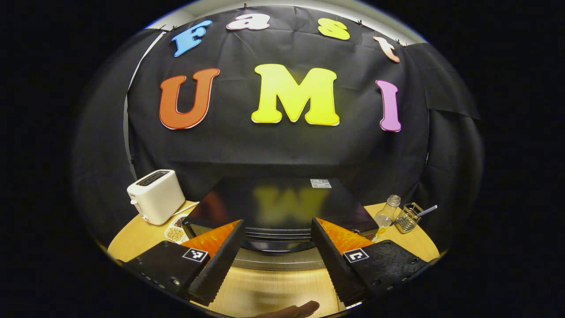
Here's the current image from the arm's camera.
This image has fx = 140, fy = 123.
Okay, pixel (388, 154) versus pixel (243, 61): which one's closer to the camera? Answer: pixel (243, 61)
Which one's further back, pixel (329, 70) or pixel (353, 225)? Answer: pixel (329, 70)
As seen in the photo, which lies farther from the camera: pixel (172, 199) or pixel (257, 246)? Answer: pixel (172, 199)
